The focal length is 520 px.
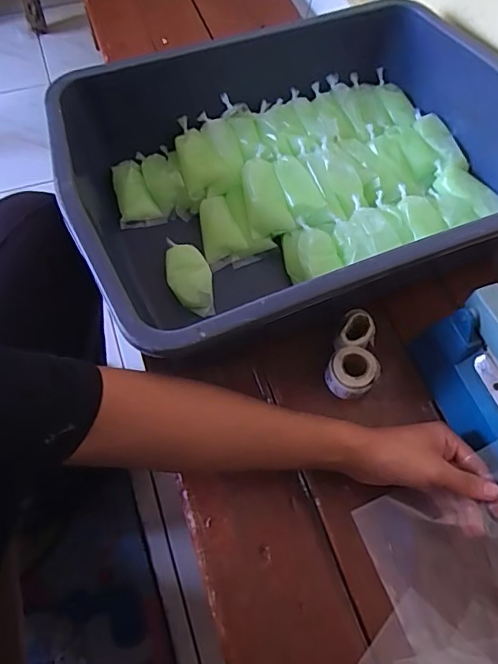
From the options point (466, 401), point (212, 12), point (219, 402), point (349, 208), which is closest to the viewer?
point (219, 402)

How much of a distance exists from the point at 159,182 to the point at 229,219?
10.2cm

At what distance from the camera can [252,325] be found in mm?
426

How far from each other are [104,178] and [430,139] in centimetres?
41.6

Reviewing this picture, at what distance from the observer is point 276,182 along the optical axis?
0.60 meters

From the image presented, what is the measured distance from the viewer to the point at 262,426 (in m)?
0.44

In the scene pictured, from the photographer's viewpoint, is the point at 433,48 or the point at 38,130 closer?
the point at 433,48

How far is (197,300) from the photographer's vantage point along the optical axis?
55.0 centimetres

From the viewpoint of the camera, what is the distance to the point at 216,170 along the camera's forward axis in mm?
613

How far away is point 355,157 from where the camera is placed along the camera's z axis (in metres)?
0.62

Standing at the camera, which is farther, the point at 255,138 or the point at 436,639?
the point at 255,138

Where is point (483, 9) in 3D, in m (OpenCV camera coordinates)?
(0.284, -0.392, 0.608)

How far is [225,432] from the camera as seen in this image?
426mm

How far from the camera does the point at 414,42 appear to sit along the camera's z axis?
2.107 ft

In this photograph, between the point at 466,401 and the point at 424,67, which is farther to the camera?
the point at 424,67

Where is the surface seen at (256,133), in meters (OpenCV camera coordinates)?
(0.009, -0.249, 0.634)

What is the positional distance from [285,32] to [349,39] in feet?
0.32

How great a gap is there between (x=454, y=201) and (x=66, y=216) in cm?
43.3

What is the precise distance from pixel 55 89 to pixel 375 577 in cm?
58.1

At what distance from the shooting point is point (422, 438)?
0.46 metres

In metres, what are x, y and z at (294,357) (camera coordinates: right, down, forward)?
(0.051, 0.027, 0.594)

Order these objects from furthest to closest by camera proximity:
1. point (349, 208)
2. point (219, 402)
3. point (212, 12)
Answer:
point (212, 12), point (349, 208), point (219, 402)

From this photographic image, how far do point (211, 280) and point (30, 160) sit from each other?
68.3cm
